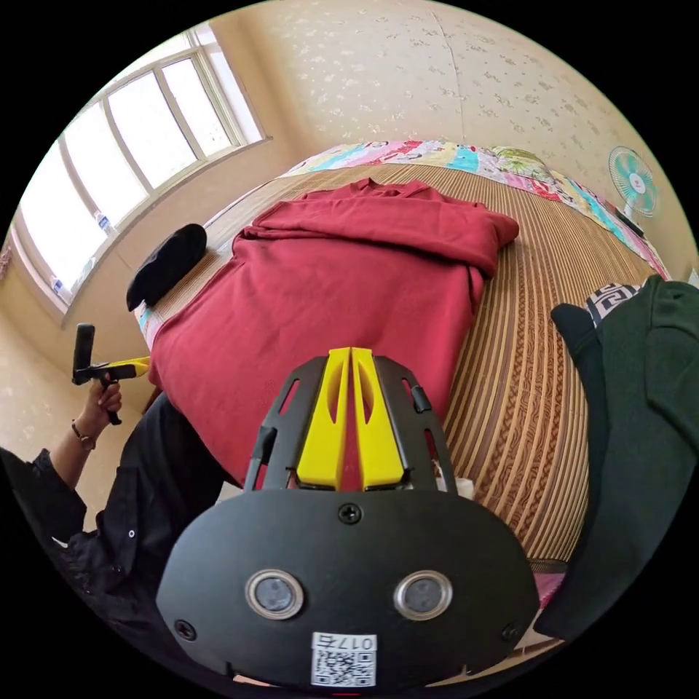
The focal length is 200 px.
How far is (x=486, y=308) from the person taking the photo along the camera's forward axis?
0.224 metres

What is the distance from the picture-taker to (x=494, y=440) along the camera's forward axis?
0.151 meters

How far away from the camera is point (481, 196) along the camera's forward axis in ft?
1.231

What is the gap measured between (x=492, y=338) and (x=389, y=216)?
0.874 ft

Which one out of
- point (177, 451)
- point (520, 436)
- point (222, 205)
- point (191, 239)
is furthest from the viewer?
point (222, 205)

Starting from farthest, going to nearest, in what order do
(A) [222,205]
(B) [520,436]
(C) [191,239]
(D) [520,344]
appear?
(A) [222,205], (C) [191,239], (D) [520,344], (B) [520,436]

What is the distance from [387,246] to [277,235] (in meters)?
0.244

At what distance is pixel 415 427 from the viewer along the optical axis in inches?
2.91

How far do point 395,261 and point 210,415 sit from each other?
326mm

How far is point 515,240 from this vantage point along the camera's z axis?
0.277m

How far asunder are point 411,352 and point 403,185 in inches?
19.96

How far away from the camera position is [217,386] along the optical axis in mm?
229

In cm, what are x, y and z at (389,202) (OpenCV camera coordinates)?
(7.6, -29.9, 32.8)

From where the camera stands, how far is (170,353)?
29.3 centimetres

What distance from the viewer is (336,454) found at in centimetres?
6.5

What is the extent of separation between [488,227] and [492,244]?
0.110 feet

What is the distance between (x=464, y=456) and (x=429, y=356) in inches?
4.03

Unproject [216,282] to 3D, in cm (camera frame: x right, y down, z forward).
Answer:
(-29.3, -16.1, 37.2)

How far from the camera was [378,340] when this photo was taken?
0.717 feet

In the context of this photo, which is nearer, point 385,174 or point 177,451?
point 177,451

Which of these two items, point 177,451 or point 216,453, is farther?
point 177,451

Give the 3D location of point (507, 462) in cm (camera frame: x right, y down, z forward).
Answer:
(14.4, 9.7, 13.7)

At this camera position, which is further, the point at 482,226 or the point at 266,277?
the point at 266,277
